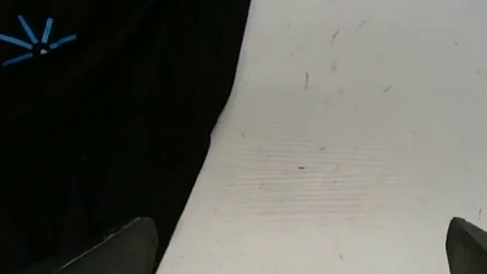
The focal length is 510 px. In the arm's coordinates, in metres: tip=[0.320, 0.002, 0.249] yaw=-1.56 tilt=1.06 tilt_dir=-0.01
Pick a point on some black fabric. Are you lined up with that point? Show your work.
Black fabric: pixel (59, 139)
Going straight down, the gripper lands at: (299, 252)
Gap right in the image: about -0.174 m
Gap up in the image: about 0.077 m
Image right, in the arm's axes = (cos(yaw), sin(yaw)) = (cos(-1.56), sin(-1.56)) = (0.011, -1.000)
Image up, in the arm's axes = (-sin(yaw), cos(yaw)) = (1.000, 0.011)
Move = gap right * image right + gap up * image up = -0.174 * (0.011, -1.000) + 0.077 * (1.000, 0.011) = (0.075, 0.175) m
Goal = tip + move = (0.320, 0.002) + (0.075, 0.175) = (0.395, 0.177) m
Distance to move = sqrt(0.075^2 + 0.175^2) = 0.190 m
Lined up (within 0.02 m)? 0.190 >= 0.02, so no
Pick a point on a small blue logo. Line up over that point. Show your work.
Small blue logo: pixel (39, 48)
Going straight down, the gripper lands at: (299, 252)
Gap right in the image: about -0.187 m
Gap up in the image: about 0.139 m
Image right, in the arm's axes = (cos(yaw), sin(yaw)) = (cos(-1.56), sin(-1.56)) = (0.011, -1.000)
Image up, in the arm's axes = (-sin(yaw), cos(yaw)) = (1.000, 0.011)
Move = gap right * image right + gap up * image up = -0.187 * (0.011, -1.000) + 0.139 * (1.000, 0.011) = (0.137, 0.189) m
Goal = tip + move = (0.320, 0.002) + (0.137, 0.189) = (0.457, 0.191) m
Distance to move = sqrt(0.137^2 + 0.189^2) = 0.233 m
Lined up to begin with (within 0.02 m)? 0.233 >= 0.02, so no
